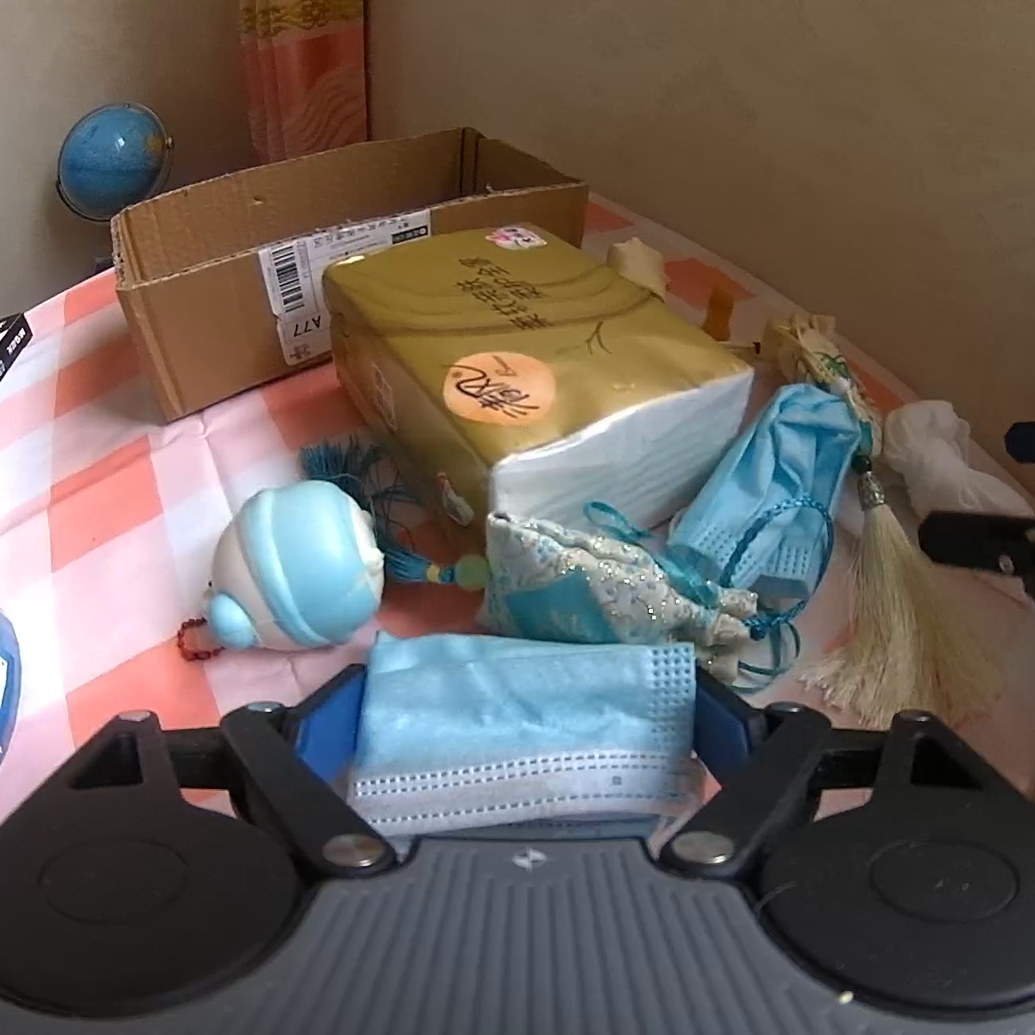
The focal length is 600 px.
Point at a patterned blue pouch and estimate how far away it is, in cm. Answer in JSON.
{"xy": [599, 588], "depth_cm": 14.0}
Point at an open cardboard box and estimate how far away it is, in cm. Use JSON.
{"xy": [233, 263], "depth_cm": 19.0}
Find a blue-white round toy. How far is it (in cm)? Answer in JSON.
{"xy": [303, 574], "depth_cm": 14.0}
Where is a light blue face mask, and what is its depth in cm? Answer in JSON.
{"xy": [527, 716], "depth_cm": 12.6}
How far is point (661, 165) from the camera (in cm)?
36.5
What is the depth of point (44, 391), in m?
0.25
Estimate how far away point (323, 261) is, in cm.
21.4
